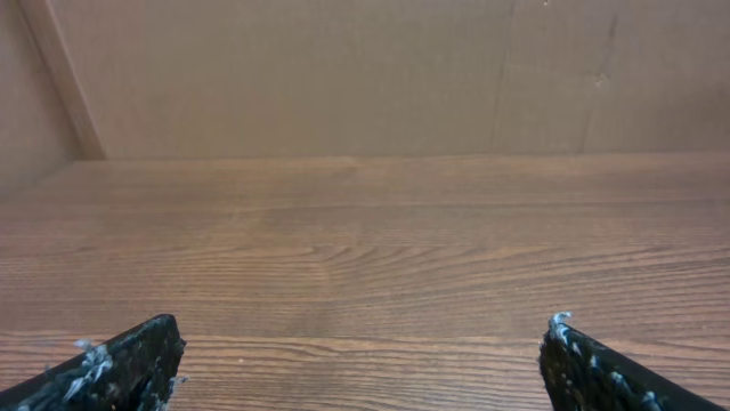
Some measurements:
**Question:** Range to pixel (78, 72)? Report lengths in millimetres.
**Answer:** approximately 593 millimetres

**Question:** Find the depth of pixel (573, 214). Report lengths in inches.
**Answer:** approximately 17.5 inches

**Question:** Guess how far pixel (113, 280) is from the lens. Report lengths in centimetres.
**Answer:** approximately 37.6 centimetres

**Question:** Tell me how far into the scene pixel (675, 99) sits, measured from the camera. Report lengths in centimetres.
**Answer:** approximately 55.9 centimetres

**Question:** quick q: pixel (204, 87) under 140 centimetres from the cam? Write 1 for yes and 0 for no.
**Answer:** 1

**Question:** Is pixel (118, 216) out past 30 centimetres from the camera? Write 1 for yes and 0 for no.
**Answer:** 1

